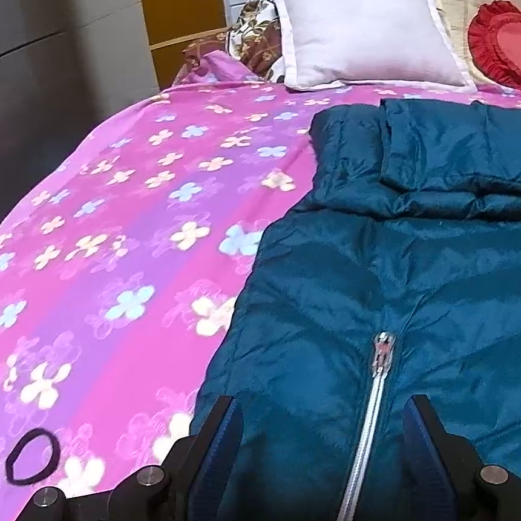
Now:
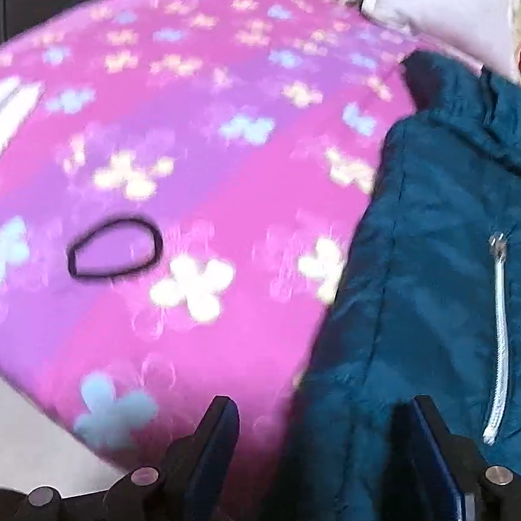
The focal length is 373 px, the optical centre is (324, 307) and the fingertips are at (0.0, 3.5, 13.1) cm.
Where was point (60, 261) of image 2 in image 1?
[4, 471]
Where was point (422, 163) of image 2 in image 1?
[275, 282]
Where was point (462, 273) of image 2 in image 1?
[307, 420]
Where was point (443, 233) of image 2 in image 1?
[291, 373]
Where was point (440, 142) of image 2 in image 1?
[315, 233]
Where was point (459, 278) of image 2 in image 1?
[304, 429]
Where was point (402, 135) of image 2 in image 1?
[265, 247]
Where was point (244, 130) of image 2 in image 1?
[126, 307]
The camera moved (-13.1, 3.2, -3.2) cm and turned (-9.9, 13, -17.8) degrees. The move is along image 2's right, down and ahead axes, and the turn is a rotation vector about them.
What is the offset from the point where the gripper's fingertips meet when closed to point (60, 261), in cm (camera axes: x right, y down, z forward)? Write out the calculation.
Match in image 1: (4, 471)
Lens distortion: too large to triangulate
Depth by eye ≈ 14.6 cm
Right of the camera ≈ -12.7 cm
Down from the camera ≈ -2.2 cm
Offset = (right, down, depth) - fingertips = (-12.7, -2.2, 14.6) - (0.0, 3.5, 13.1) = (-12.7, -5.7, 1.5) cm
Between the fingers? no
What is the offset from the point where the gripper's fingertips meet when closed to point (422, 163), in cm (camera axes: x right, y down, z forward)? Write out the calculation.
Match in image 1: (275, 282)
Lens distortion: large, but it has little effect on this depth
Without the rotation = (275, 282) rotated by (9.9, -13, 17.8) degrees = (205, 184)
Parallax in x = 205 - 422 = -217 px
Pixels from centre = 205 - 324 = -119 px
Depth = (focal length · move right - pixels from centre · move ahead) / parallax = (373 · (-13.1) - (-119) · (-3.2)) / (-217) = (-4886.3 - 380.8) / (-217) = -5267.1 / (-217) = 24.3 cm
Right of the camera ≈ 6.9 cm
Down from the camera ≈ -10.1 cm
Offset = (right, down, depth) - fingertips = (6.9, -10.1, 24.3) - (0.0, 3.5, 13.1) = (6.9, -13.6, 11.2) cm
Between the fingers? no
